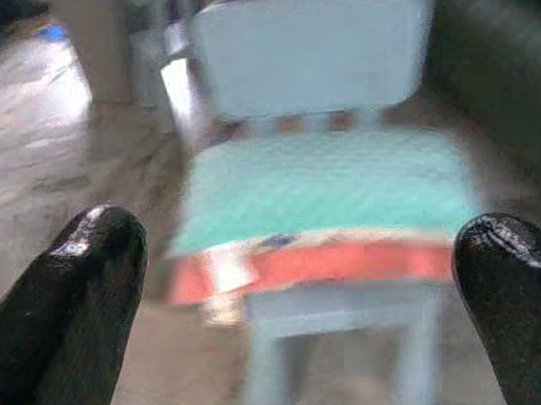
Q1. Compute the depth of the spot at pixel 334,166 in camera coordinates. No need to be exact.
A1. 73 centimeters

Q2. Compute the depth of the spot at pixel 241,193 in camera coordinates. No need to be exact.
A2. 71 centimeters

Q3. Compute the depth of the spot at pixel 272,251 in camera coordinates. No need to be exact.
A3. 71 centimeters

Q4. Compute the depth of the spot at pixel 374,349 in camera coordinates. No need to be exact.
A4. 103 centimeters

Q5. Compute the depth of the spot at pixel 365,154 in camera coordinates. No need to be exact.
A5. 75 centimeters

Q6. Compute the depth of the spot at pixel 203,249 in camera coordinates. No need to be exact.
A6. 68 centimeters

